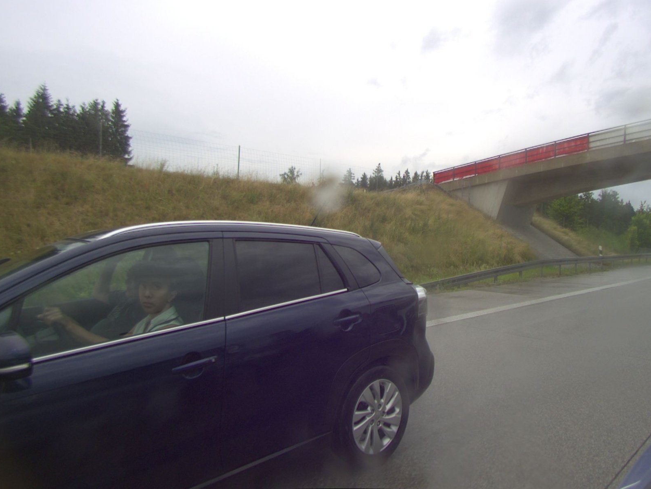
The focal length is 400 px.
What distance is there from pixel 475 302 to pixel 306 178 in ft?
41.5

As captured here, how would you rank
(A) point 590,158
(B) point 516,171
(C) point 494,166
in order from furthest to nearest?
1. (B) point 516,171
2. (C) point 494,166
3. (A) point 590,158

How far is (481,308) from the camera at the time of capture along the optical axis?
8.97 meters

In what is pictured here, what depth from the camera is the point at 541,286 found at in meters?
13.3

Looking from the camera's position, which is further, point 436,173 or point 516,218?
point 436,173

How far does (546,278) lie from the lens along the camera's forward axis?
16.1 m

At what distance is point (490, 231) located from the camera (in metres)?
24.9

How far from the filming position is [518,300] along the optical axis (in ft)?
33.3

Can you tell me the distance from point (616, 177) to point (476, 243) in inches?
463

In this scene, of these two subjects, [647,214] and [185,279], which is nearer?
[185,279]

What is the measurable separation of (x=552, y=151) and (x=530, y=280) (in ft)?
49.7

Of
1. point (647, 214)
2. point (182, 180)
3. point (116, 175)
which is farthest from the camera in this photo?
point (647, 214)

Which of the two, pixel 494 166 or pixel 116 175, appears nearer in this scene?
pixel 116 175

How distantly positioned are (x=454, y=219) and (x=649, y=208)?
1270 inches

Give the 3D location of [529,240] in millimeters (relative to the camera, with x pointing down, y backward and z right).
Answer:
(-250, -25141, 12962)

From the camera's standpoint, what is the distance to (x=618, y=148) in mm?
23279

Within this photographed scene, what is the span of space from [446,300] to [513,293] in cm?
262

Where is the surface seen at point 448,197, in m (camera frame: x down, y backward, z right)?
(-3.42, -30.11, 9.28)

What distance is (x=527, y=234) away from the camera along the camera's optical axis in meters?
30.1

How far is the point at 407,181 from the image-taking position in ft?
106

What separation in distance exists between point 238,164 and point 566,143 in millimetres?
21270

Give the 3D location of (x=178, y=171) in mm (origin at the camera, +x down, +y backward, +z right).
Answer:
(-2841, -16585, -5933)

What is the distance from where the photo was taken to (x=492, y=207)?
29.9 m
